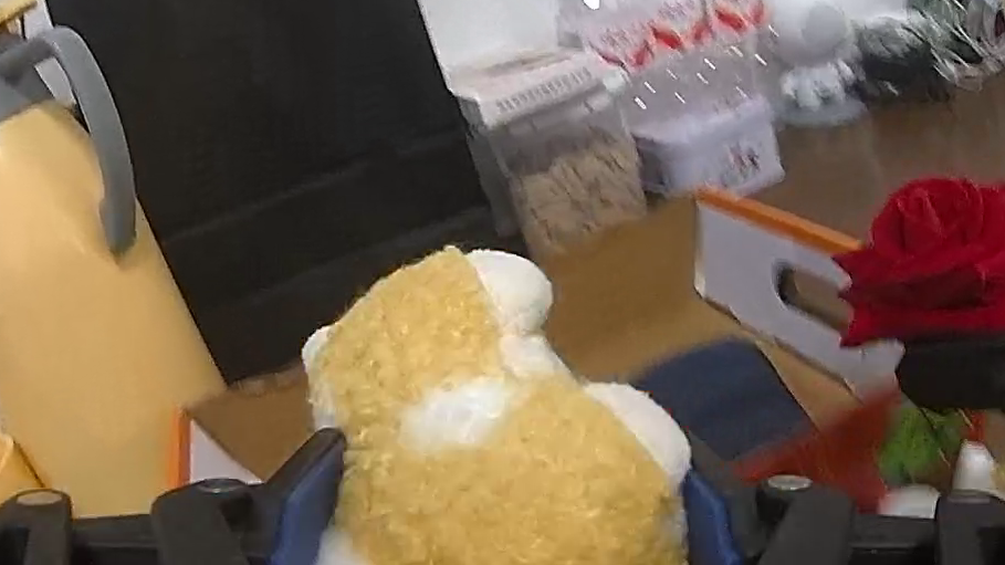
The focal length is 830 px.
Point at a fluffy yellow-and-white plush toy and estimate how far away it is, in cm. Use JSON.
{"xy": [509, 521], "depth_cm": 11.0}
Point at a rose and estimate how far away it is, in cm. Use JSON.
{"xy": [951, 257], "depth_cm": 16.9}
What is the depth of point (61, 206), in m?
0.394
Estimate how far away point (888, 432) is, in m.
0.272
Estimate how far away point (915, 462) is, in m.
0.285
